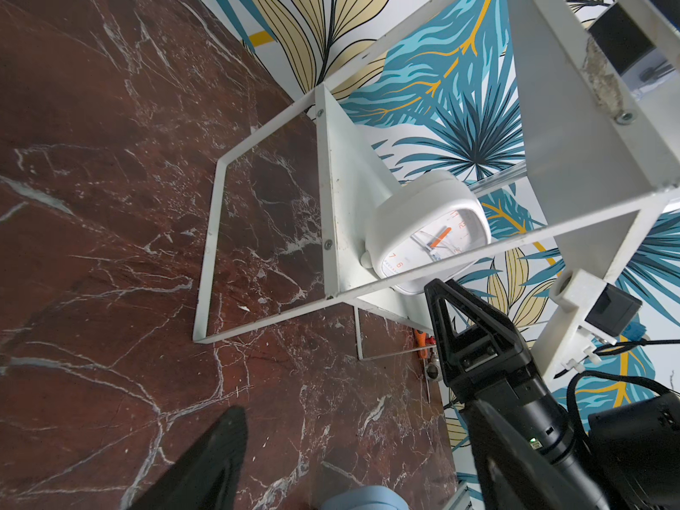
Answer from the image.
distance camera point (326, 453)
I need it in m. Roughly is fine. 0.36 m.
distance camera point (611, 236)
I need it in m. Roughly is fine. 0.17 m.
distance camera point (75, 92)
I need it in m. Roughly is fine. 0.25 m.
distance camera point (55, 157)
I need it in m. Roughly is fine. 0.23 m.
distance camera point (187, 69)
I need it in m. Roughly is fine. 0.36 m.
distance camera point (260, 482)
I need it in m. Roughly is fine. 0.28 m.
